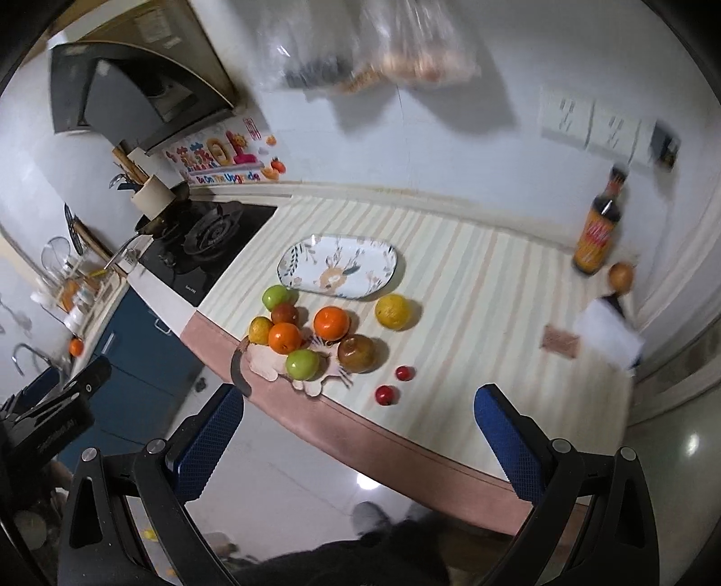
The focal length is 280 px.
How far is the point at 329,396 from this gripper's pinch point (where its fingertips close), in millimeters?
354

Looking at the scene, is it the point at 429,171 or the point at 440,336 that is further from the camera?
the point at 429,171

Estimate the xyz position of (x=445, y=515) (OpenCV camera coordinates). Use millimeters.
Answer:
(129, 308, 312)

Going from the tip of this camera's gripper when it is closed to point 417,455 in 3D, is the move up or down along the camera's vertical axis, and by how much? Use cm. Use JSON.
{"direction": "down", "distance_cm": 18.7}

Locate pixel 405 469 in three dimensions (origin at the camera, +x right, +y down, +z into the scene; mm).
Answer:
(71, 243, 364)

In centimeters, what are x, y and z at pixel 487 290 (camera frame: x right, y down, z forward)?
(24.2, -3.0, 48.6)

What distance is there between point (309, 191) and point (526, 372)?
73.8 centimetres

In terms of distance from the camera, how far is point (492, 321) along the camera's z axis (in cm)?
45.2

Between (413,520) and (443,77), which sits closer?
(443,77)

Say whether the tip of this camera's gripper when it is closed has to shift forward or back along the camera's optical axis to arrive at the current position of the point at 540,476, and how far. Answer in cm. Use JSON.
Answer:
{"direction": "back", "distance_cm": 7.1}

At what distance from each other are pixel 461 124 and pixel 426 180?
17.5 cm

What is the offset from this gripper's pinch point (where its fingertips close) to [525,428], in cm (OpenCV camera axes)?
(5.7, 0.5, -5.2)

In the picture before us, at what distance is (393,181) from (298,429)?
22.59 inches

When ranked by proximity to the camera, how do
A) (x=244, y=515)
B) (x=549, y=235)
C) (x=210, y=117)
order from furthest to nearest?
(x=244, y=515) > (x=210, y=117) > (x=549, y=235)

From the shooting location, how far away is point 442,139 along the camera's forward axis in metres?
0.455

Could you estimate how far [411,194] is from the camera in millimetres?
621

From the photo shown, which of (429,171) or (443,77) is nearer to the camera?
(443,77)

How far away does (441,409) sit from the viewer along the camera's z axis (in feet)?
1.311

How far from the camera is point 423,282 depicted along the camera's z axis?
0.533m

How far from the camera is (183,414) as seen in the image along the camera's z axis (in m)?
1.395

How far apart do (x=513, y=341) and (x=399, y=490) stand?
305 millimetres

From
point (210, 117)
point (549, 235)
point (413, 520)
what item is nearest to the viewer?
point (549, 235)

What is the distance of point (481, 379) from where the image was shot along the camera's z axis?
0.406 meters

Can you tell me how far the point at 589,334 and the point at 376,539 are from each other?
0.968 m

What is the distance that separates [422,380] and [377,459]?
146mm

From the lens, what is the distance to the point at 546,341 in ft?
1.318

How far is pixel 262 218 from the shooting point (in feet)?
2.646
